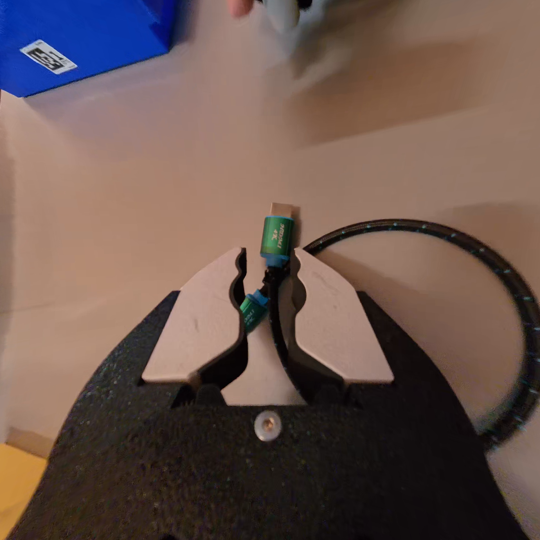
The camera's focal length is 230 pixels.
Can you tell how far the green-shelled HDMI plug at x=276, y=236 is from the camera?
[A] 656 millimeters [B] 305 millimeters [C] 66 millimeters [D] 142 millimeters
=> [D] 142 millimeters
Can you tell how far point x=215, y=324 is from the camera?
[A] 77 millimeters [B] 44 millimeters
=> [A] 77 millimeters
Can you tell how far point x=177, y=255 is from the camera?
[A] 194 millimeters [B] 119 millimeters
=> [A] 194 millimeters
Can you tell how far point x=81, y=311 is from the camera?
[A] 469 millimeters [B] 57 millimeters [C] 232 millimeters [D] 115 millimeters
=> [C] 232 millimeters
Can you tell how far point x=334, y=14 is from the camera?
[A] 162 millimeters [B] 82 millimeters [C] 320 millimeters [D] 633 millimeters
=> [A] 162 millimeters
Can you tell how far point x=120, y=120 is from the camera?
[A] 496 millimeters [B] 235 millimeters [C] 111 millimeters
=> [B] 235 millimeters
